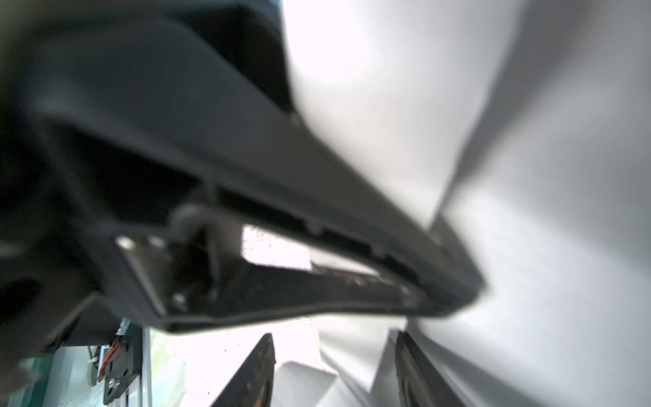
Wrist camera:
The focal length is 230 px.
Seen from the camera, the spot at pixel (97, 353) lies at a depth of 34.8 centimeters.
Comparing how far the spot at pixel (143, 346) and the spot at pixel (268, 299) are from the camera, the farther is the spot at pixel (143, 346).
The camera sees the spot at pixel (389, 373) at a depth of 12.1 centimeters.
Comparing the spot at pixel (84, 331) with the spot at pixel (270, 379), the object at greater depth is the spot at pixel (84, 331).
Relative to the camera, the spot at pixel (411, 370) sits at a depth of 7.3 centimeters.
